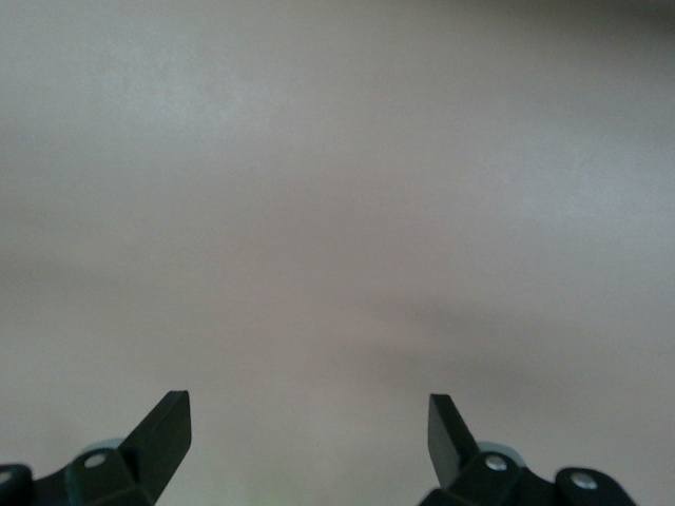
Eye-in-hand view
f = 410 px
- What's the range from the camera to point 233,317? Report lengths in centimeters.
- 58.3 centimeters
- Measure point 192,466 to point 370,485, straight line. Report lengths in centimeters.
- 27.8 centimeters
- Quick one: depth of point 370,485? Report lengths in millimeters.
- 636 millimeters
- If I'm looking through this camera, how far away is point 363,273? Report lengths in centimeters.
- 57.5 centimeters
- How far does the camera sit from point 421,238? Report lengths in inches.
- 22.4 inches
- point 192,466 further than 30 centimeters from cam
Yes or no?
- yes
